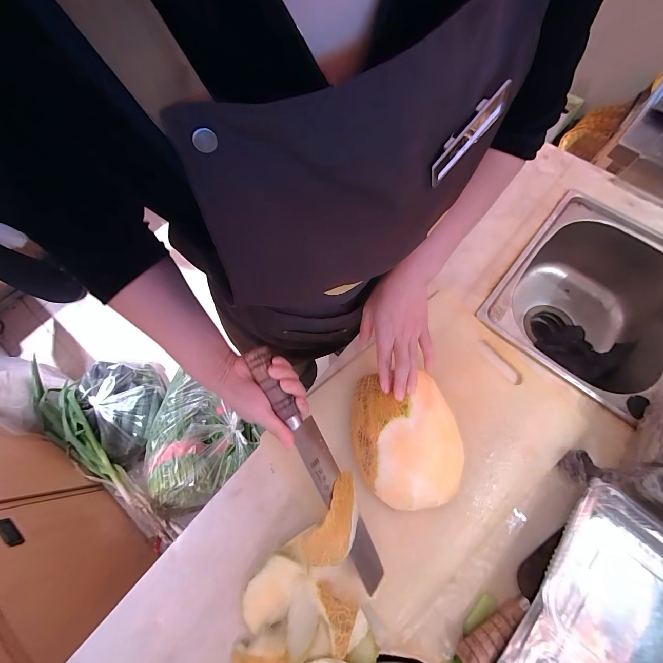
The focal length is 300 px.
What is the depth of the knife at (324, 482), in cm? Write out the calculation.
Edges: (257, 348), (380, 582)
Real size across the view ≈ 32.4 cm
Size in the image = √((380 − 257)² + (582 − 348)²) = 264 px
Distance = focal length × real size ÷ size in the image = 300 × 32.4 ÷ 264 = 36.8 cm
